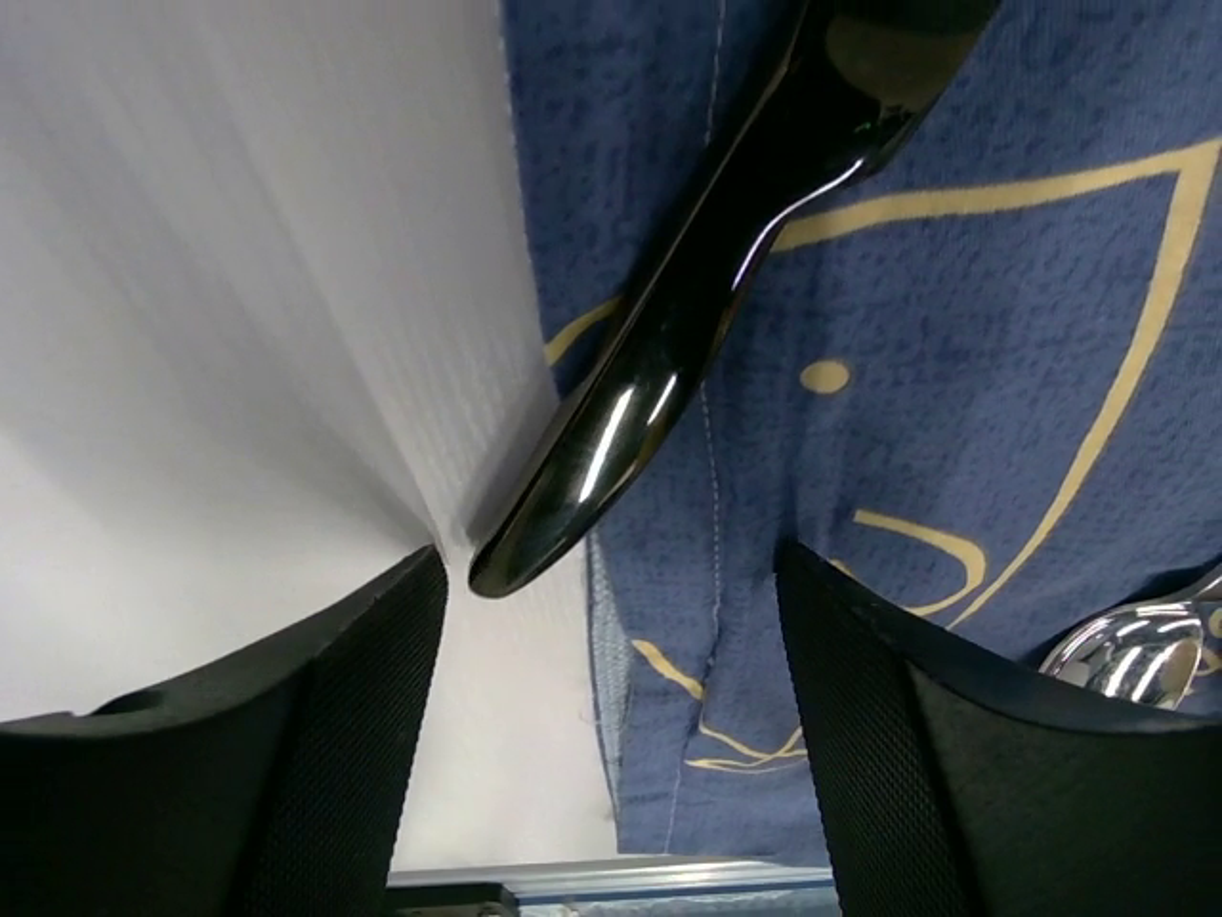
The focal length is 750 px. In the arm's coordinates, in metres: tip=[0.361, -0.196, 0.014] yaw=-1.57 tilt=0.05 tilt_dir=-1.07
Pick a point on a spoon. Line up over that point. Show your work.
Spoon: at (1135, 654)
Going straight down, the gripper lands at: (608, 553)
Gap right in the image ≈ 0.123 m
Gap up in the image ≈ -0.037 m
Image right, in the arm's axes = (cos(yaw), sin(yaw)) = (cos(-1.57), sin(-1.57)) = (0.001, -1.000)
Image up, in the arm's axes = (-sin(yaw), cos(yaw)) = (1.000, 0.001)
Move = gap right * image right + gap up * image up = 0.123 * (0.001, -1.000) + (-0.037) * (1.000, 0.001) = (-0.037, -0.123) m
Goal = tip + move = (0.361, -0.196) + (-0.037, -0.123) = (0.324, -0.319) m
Length of the move = sqrt((-0.037)^2 + (-0.123)^2) = 0.128 m
Lined up before moving (within 0.02 m)? 0.128 >= 0.02, so no
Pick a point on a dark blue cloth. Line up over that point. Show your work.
Dark blue cloth: at (999, 316)
Going straight down, the gripper lands at: (608, 553)
Gap right in the image ≈ 0.054 m
Gap up in the image ≈ 0.061 m
Image right, in the arm's axes = (cos(yaw), sin(yaw)) = (cos(-1.57), sin(-1.57)) = (0.001, -1.000)
Image up, in the arm's axes = (-sin(yaw), cos(yaw)) = (1.000, 0.001)
Move = gap right * image right + gap up * image up = 0.054 * (0.001, -1.000) + 0.061 * (1.000, 0.001) = (0.061, -0.054) m
Goal = tip + move = (0.361, -0.196) + (0.061, -0.054) = (0.422, -0.250) m
Length of the move = sqrt(0.061^2 + (-0.054)^2) = 0.081 m
Lined up before moving (within 0.02 m)? 0.081 >= 0.02, so no
